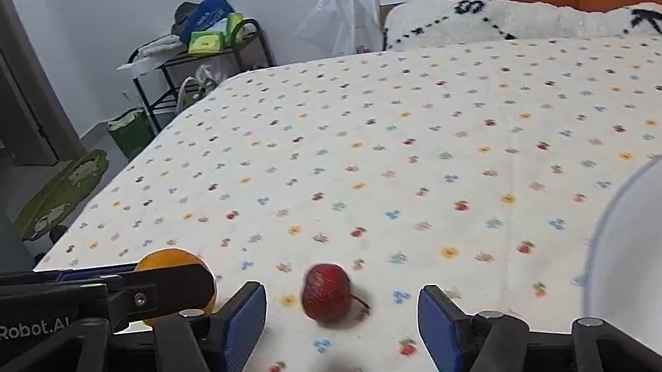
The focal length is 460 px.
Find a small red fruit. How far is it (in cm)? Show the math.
Pixel: (326, 293)
Opposite edges: (326, 263), (326, 322)
Apparent size = 322 - 263 = 59 px
Physical size ≈ 2.7 cm
Depth = focal length · physical size / apparent size = 460 · 2.7 / 59 = 21.1 cm
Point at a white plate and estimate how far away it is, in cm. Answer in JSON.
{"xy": [653, 195], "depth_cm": 16.4}
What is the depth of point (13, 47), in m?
2.053
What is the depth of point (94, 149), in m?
2.481
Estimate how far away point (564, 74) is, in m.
0.331
